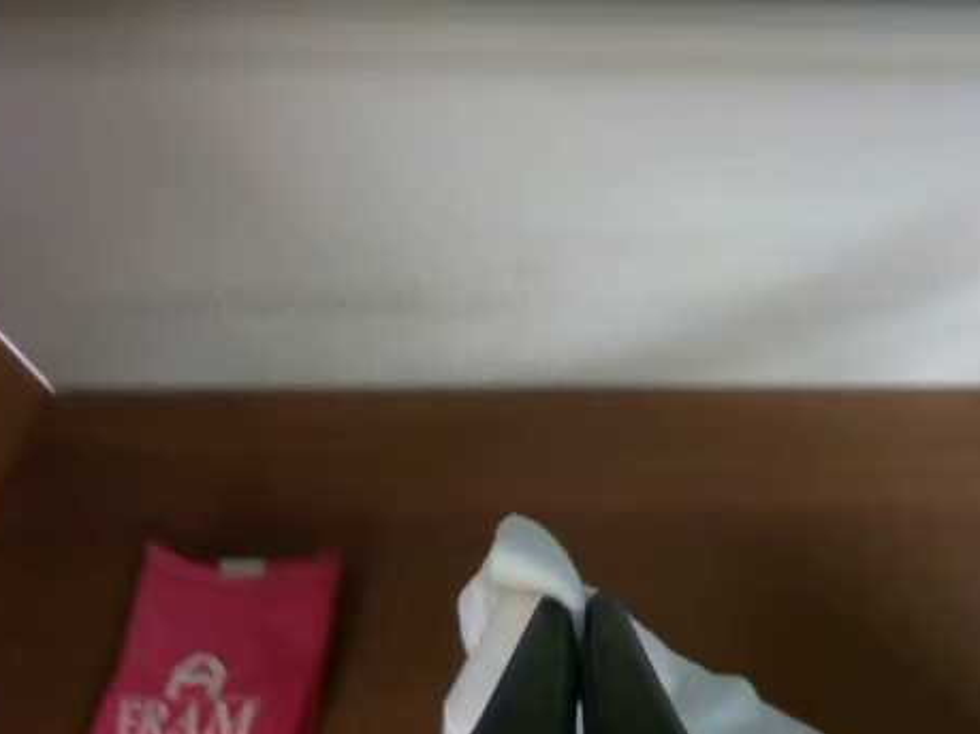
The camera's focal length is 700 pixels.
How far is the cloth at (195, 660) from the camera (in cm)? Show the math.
Actual size ≈ 14.7 cm
Opposite edges: (122, 656), (320, 667)
Size in the image = √((320 − 122)² + (667 − 656)²) = 198 px
Depth = focal length × actual size / size in the image = 700 × 14.7 / 198 = 52.0 cm
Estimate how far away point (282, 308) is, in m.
0.645
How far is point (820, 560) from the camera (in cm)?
64.2
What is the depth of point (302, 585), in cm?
55.8
